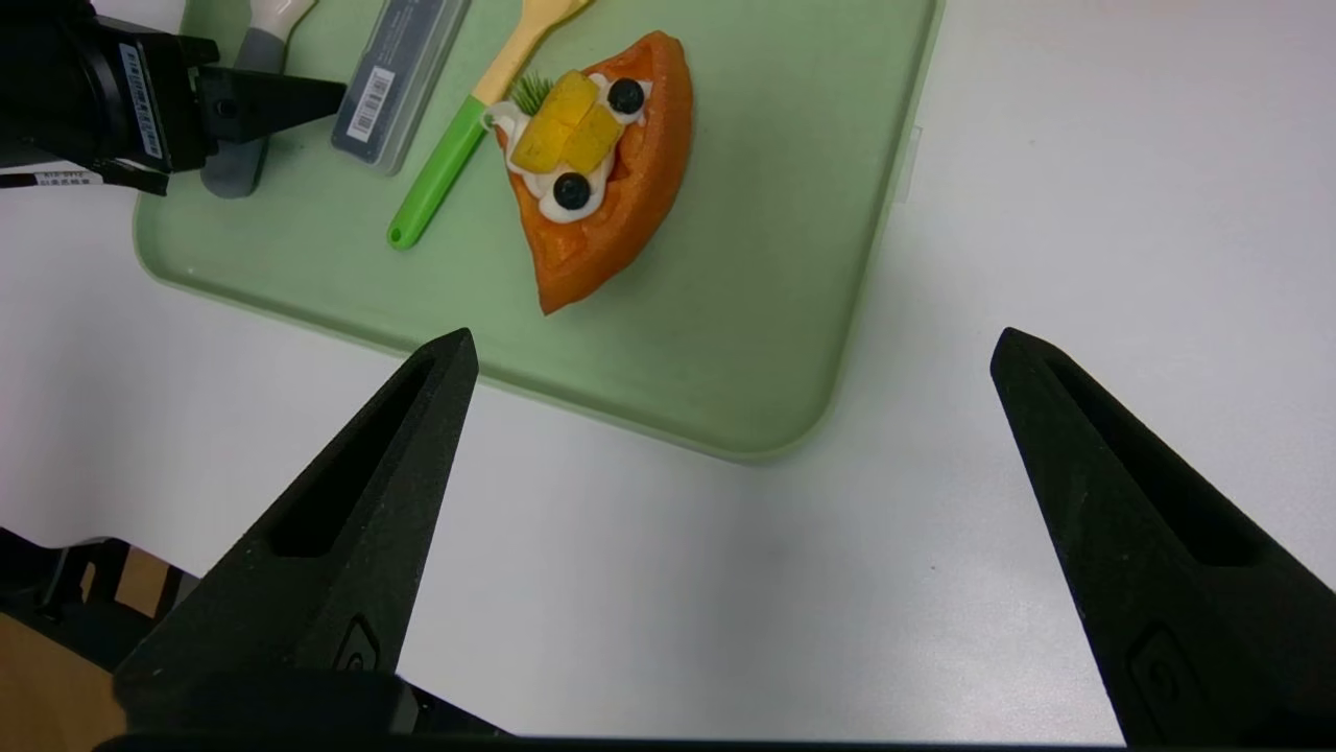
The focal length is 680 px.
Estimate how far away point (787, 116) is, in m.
0.268
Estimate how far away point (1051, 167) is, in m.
0.239
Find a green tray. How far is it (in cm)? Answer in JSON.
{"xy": [693, 356], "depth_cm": 27.3}
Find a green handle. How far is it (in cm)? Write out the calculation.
Position in the image: (420, 191)
Edge pixels: (394, 246), (482, 103)
Apparent span = √((482 - 394)² + (246 - 103)²) = 168 px
True span ≈ 7.7 cm
Distance = focal length × true span / apparent span = 680 × 7.7 / 168 = 31.2 cm
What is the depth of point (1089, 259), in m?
0.234
